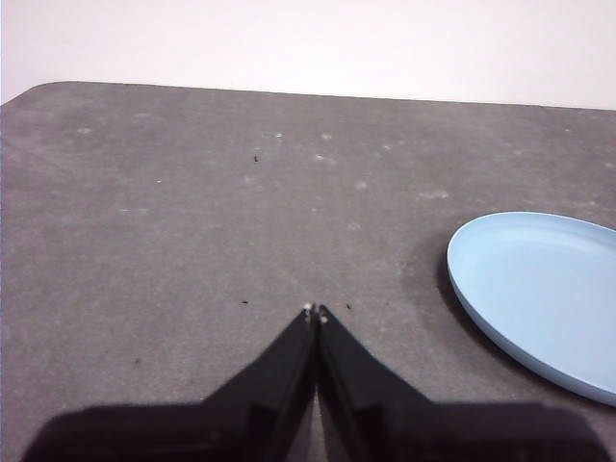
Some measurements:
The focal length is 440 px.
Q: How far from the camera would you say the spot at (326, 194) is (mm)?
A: 455 mm
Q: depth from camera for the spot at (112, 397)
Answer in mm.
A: 238 mm
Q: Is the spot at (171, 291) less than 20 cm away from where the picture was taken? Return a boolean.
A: false
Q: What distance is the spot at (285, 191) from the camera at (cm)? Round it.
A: 45 cm
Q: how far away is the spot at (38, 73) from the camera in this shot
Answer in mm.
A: 693 mm
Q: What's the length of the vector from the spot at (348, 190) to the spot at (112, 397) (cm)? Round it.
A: 30 cm
